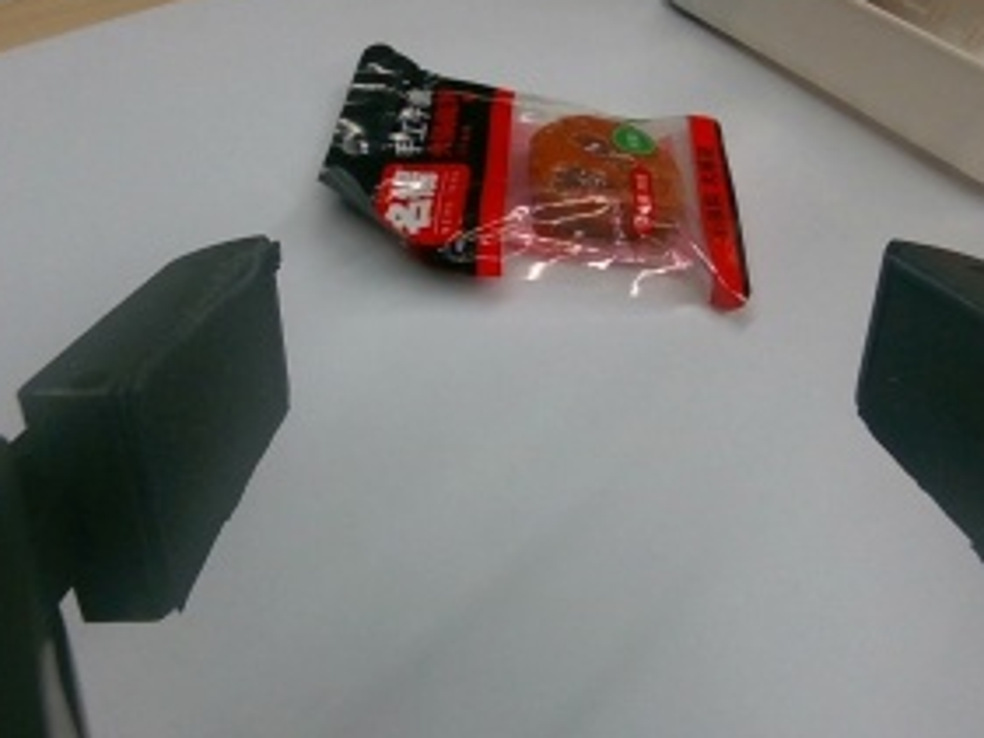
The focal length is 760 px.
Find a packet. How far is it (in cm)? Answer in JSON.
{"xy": [516, 187], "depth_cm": 27.7}
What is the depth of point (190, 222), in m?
0.27
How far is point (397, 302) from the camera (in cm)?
25.5
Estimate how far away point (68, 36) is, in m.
0.32
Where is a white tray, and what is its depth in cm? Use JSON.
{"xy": [971, 78], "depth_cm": 30.8}
